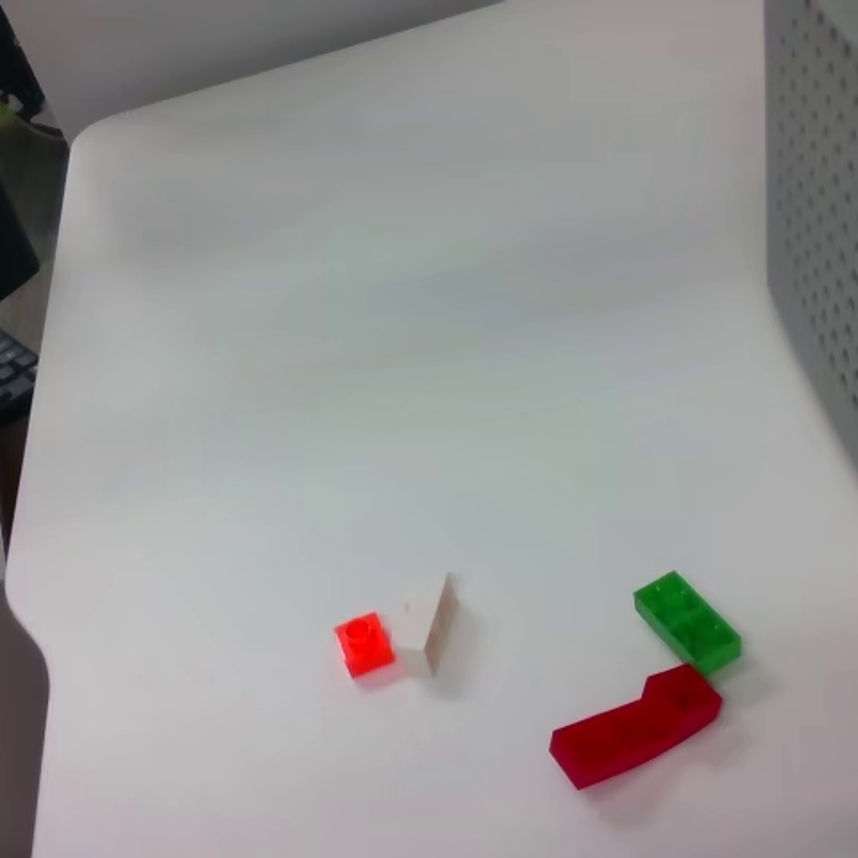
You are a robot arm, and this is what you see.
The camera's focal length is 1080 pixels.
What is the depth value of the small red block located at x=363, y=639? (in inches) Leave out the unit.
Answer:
13.7
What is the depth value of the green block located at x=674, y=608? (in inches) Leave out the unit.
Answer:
13.0
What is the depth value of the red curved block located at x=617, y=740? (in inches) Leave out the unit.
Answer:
12.1
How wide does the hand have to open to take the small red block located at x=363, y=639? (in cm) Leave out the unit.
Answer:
1.5
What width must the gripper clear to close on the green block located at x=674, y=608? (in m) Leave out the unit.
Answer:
0.017
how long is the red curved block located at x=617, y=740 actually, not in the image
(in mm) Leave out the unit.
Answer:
48
